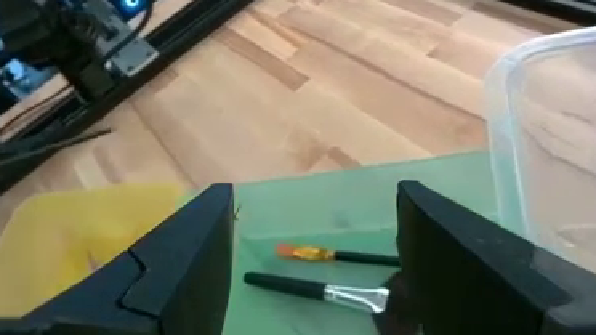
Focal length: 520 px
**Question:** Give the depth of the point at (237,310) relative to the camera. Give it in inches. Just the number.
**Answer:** 16.4

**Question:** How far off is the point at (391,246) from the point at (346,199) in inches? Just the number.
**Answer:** 2.2

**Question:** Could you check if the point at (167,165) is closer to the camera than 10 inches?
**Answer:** No.

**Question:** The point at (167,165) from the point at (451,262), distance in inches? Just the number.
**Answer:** 19.7

